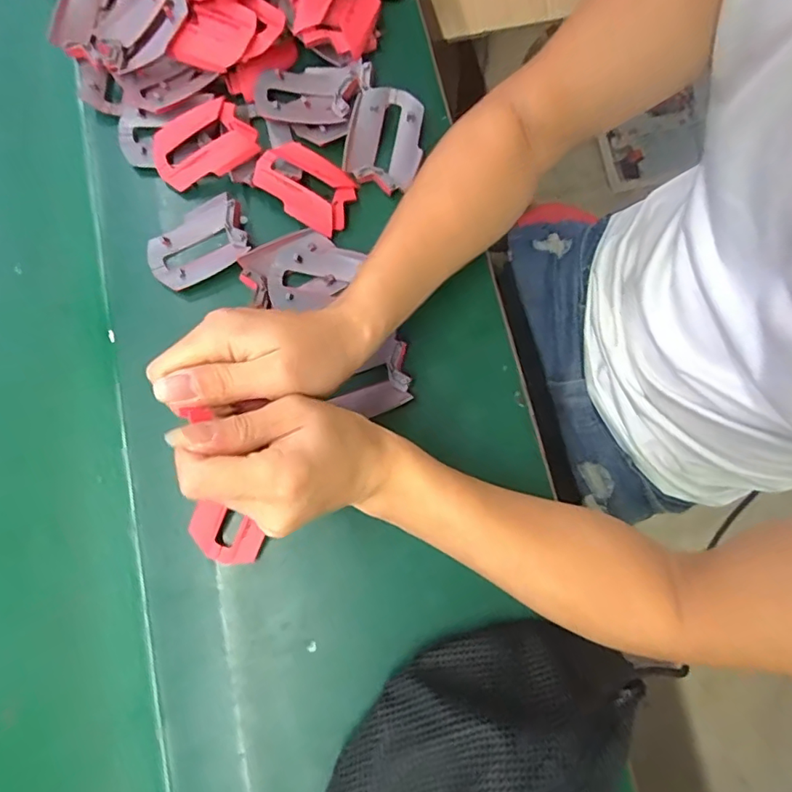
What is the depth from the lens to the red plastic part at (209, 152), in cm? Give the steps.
Edges: (159, 176), (250, 124)
Physical size across the view ~ 8.3 cm
Size in the image = sqrt((250 - 159)**2 + (176 - 124)**2) = 105 px
Focal length ~ 530 px
Distance = focal length * physical size / size in the image = 530 * 8.3 / 105 = 41.9 cm
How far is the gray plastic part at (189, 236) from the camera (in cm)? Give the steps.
Edges: (151, 271), (242, 218)
Physical size across the view ~ 8.3 cm
Size in the image = sqrt((242 - 151)**2 + (271 - 218)**2) = 105 px
Distance = focal length * physical size / size in the image = 530 * 8.3 / 105 = 41.9 cm
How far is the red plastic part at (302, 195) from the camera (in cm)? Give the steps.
Edges: (257, 161), (345, 220)
Physical size across the view ~ 8.5 cm
Size in the image = sqrt((345 - 257)**2 + (220 - 161)**2) = 106 px
Distance = focal length * physical size / size in the image = 530 * 8.5 / 106 = 42.5 cm
